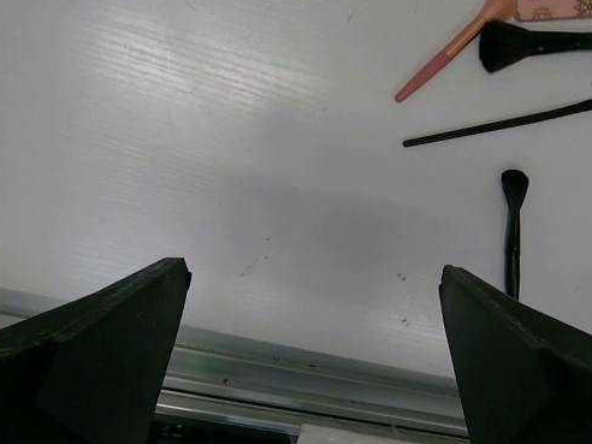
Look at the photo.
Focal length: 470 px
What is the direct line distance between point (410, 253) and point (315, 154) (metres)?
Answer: About 0.116 m.
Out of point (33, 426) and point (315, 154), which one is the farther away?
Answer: Point (315, 154).
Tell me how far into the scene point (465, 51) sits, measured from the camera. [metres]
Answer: About 0.361 m.
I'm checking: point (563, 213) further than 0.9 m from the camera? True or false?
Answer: False.
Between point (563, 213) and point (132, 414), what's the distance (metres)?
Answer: About 0.391 m.
